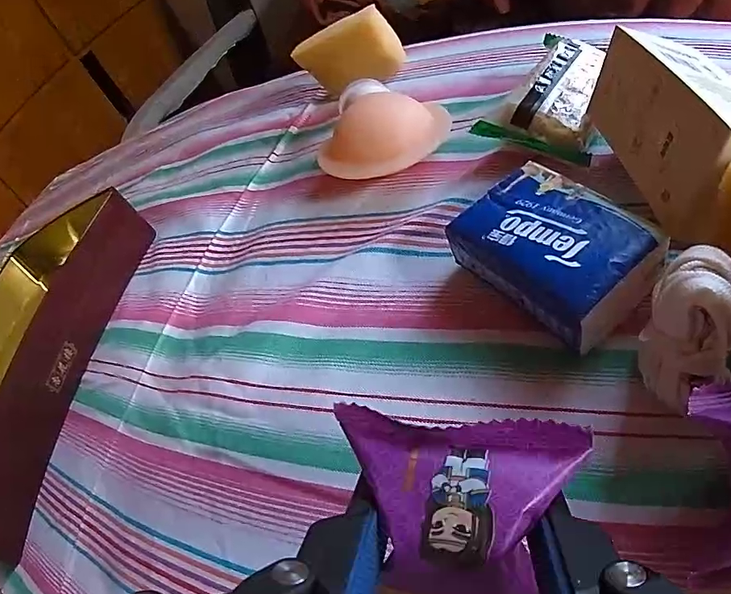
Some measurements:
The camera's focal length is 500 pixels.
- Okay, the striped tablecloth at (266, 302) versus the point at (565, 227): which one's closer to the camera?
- the point at (565, 227)
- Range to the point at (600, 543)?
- 0.077 meters
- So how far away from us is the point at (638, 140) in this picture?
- 0.174 meters
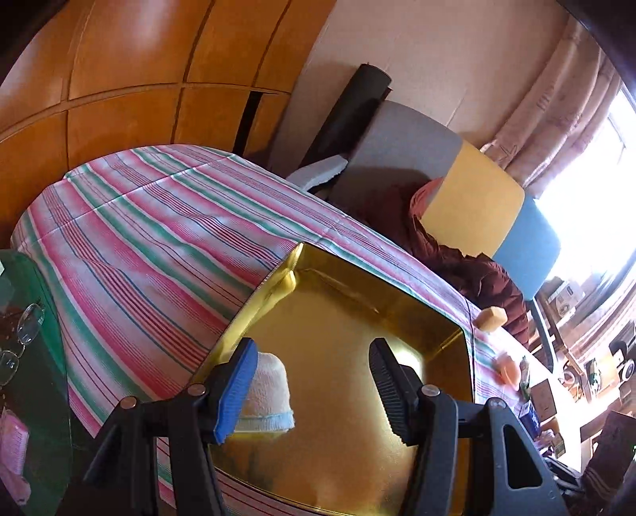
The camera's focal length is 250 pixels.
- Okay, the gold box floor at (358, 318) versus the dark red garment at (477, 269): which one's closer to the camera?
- the gold box floor
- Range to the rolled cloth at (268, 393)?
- 0.174 meters
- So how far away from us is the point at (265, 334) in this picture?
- 0.260 meters
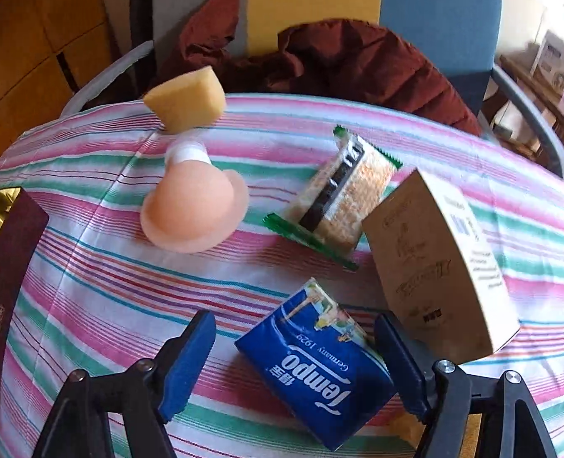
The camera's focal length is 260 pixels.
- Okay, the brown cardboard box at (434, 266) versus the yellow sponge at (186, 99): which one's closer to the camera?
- the brown cardboard box
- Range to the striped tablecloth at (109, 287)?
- 0.152 meters
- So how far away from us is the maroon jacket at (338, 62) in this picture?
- 0.355 meters
